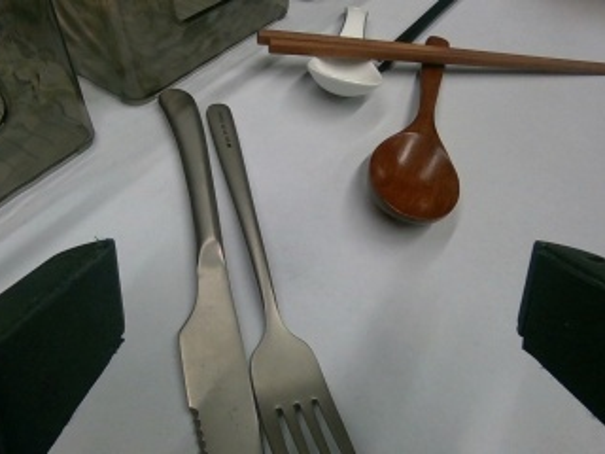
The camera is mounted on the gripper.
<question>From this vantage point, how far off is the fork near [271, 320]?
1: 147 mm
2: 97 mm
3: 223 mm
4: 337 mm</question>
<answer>1</answer>
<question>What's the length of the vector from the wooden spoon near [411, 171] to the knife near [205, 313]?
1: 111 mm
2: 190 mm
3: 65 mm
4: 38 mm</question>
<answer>1</answer>
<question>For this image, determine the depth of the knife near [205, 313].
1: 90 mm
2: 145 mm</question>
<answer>2</answer>
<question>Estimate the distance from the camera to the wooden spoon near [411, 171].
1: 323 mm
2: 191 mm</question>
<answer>2</answer>
